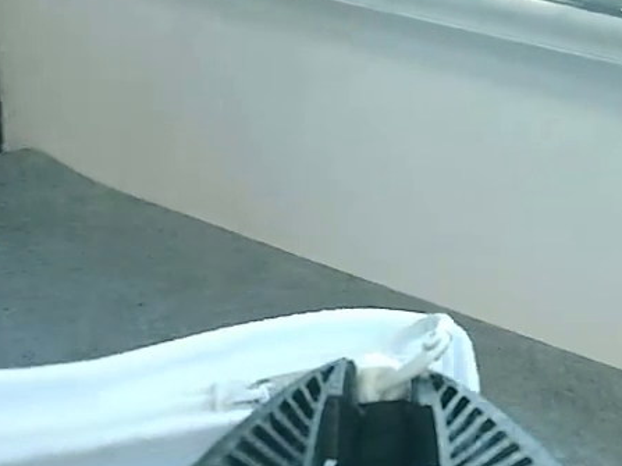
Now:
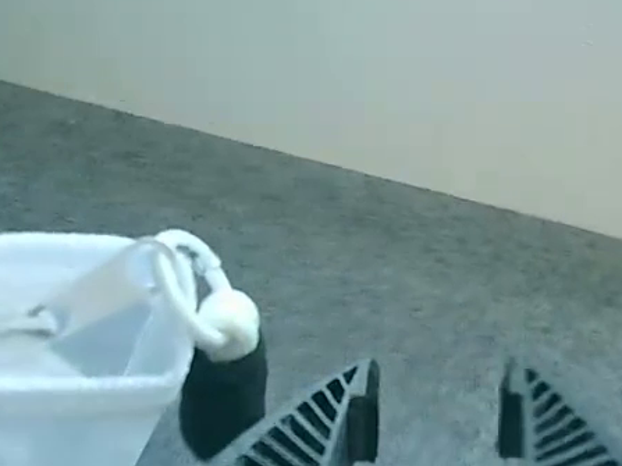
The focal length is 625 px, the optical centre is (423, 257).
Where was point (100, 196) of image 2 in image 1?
hidden
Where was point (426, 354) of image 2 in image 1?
out of view
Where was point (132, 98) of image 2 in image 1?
[353, 263]
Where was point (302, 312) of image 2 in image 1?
out of view
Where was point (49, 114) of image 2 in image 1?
[287, 272]
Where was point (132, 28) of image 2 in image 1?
[364, 206]
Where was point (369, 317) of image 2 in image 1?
out of view
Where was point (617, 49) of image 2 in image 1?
out of view
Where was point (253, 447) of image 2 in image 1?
on the gripper
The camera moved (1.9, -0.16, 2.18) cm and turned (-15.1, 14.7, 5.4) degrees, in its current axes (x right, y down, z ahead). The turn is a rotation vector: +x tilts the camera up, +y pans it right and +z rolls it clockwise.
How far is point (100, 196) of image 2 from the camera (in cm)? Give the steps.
Match in image 1: hidden, so can't triangulate
Estimated depth ~ 41.6 cm
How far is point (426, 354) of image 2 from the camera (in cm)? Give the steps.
Match in image 1: out of view, so can't triangulate
Estimated depth ~ 37.5 cm
